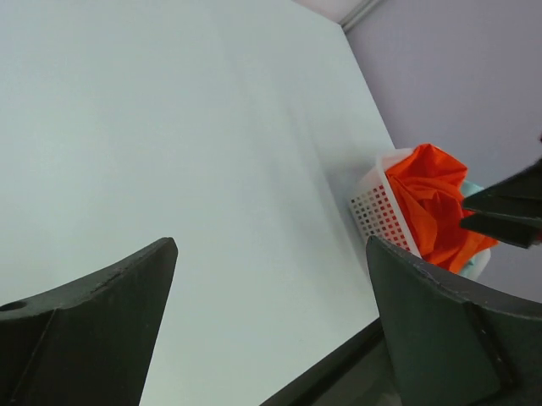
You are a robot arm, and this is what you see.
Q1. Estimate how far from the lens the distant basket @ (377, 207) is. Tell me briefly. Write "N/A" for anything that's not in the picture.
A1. The camera is 0.53 meters from the distant basket @ (377, 207).

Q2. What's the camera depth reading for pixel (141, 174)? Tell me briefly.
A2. Pixel (141, 174) sits about 0.36 meters away.

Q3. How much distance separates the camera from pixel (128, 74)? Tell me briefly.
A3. It's roughly 0.40 meters from the lens.

